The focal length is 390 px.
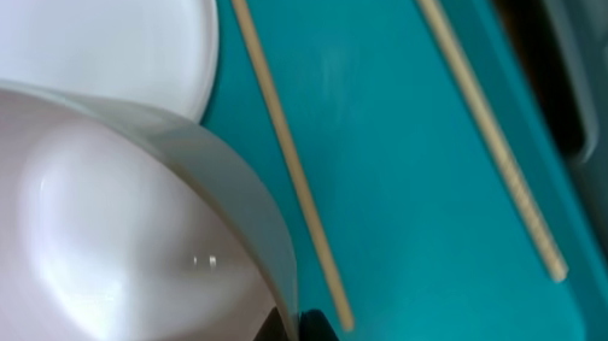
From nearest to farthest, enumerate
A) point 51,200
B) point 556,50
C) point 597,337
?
1. point 51,200
2. point 556,50
3. point 597,337

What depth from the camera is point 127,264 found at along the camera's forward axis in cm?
11.9

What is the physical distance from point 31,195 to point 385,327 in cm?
17.8

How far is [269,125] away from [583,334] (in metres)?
0.209

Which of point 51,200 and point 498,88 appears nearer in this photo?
point 51,200

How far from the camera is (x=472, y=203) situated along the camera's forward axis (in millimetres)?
210

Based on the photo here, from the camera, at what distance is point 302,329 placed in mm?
82

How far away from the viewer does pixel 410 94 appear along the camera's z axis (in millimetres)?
206

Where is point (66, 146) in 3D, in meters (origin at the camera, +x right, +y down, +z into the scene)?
(-0.070, -0.007, 0.115)

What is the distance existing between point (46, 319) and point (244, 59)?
0.467 feet

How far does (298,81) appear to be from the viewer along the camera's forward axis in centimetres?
20.4

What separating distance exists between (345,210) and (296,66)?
79 mm

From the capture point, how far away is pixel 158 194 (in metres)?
0.118

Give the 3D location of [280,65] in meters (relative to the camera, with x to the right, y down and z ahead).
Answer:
(-0.012, -0.054, 0.204)

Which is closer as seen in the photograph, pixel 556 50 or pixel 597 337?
pixel 556 50

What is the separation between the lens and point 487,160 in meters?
0.209

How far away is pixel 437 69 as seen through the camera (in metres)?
0.205

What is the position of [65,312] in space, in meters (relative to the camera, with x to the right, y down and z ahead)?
(-0.075, 0.045, 0.119)

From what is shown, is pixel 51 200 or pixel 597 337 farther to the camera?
pixel 597 337

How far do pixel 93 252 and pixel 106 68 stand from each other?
11.8 centimetres

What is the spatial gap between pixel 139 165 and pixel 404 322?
16.6 centimetres

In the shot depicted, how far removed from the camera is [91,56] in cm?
20.0

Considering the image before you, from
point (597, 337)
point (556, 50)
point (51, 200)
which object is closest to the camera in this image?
point (51, 200)
